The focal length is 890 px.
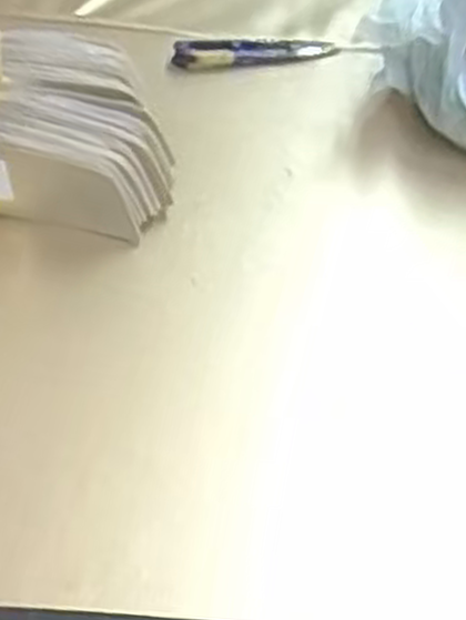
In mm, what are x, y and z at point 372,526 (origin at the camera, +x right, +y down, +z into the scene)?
(57, 88, 361)

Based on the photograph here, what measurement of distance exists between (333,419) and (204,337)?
0.07 metres

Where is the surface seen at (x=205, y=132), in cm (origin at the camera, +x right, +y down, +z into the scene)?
(-1.7, -9.9, 52.3)

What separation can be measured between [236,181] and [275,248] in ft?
0.18

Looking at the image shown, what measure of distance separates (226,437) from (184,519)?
1.77 inches

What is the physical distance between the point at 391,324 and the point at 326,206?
3.44 inches

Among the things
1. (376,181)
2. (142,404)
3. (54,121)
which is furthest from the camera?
(376,181)

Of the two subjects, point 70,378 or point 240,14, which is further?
point 240,14

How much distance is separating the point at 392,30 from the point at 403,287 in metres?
0.14

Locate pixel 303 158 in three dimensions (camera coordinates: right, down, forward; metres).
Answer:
(0.038, -0.082, 0.514)

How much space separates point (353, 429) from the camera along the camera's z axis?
0.39 meters

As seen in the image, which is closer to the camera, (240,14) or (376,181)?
(376,181)

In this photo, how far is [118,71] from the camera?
47.2cm

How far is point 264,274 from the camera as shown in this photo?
0.45 metres

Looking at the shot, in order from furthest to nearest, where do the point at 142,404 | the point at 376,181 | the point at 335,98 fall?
the point at 335,98
the point at 376,181
the point at 142,404

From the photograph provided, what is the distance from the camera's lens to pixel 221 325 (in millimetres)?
429

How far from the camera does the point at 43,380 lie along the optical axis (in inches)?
15.81

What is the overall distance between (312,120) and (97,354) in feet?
0.68

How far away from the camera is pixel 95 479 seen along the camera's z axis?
1.191ft

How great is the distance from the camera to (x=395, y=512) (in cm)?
36.4

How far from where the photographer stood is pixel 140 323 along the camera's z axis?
429 mm

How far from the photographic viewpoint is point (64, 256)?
451mm

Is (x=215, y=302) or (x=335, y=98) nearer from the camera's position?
(x=215, y=302)
